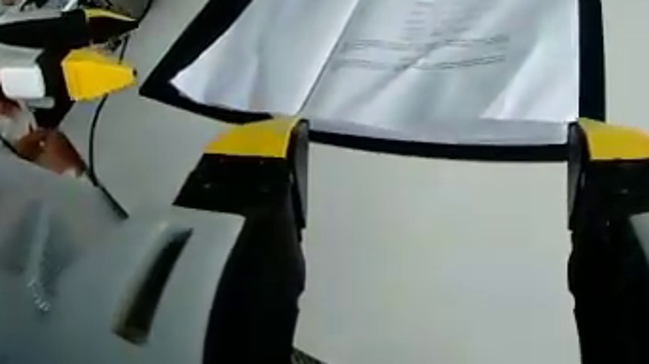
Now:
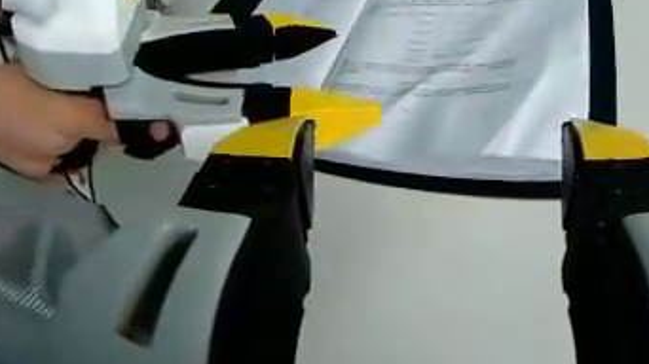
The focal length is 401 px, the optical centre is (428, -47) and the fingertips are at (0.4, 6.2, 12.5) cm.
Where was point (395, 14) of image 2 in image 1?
out of view
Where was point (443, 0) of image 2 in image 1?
out of view
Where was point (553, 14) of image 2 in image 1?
out of view
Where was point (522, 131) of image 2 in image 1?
[518, 97]
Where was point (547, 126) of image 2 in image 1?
[541, 94]
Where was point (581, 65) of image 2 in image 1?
[571, 39]
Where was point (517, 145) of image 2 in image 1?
[513, 109]
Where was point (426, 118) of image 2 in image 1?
[425, 89]
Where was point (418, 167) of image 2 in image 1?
[418, 135]
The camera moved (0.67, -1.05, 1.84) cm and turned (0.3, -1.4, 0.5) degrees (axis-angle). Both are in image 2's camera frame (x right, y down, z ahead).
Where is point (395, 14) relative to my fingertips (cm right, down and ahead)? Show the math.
In image 1: out of view, so can't triangulate
Estimated depth ~ 31.6 cm
Right of the camera = (x - centre x) * depth / focal length = (395 - 428) * 31.6 / 401 = -2.6 cm
Down from the camera = (y - centre y) * depth / focal length = (14 - (-47)) * 31.6 / 401 = 4.8 cm
From the fingertips = (right, down, depth) - fingertips = (-2.6, 4.8, 31.6) - (0.4, 6.2, 12.5) = (-3.0, -1.4, 19.1) cm
Would closing now pinch that exact spot? no
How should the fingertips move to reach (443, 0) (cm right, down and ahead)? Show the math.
In image 1: out of view, so can't triangulate
Estimated depth ~ 30.8 cm
Right of the camera = (x - centre x) * depth / focal length = (443 - 428) * 30.8 / 401 = 1.2 cm
Down from the camera = (y - centre y) * depth / focal length = (0 - (-47)) * 30.8 / 401 = 3.6 cm
From the fingertips = (right, down, depth) - fingertips = (1.2, 3.6, 30.8) - (0.4, 6.2, 12.5) = (0.8, -2.6, 18.3) cm
Would closing now pinch that exact spot? no
